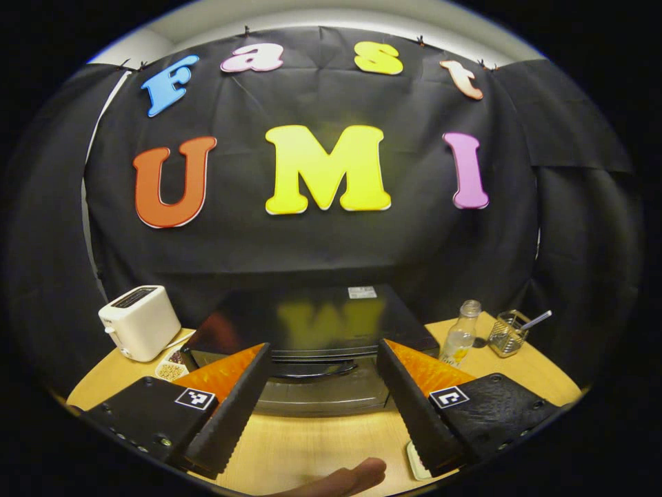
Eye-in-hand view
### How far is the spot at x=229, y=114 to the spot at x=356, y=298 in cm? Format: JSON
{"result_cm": 65.3}

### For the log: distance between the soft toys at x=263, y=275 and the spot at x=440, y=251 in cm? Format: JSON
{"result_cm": null}

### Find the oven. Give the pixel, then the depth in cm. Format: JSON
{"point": [312, 345], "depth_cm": 22.6}

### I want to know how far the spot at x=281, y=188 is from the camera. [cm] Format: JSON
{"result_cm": 53.1}

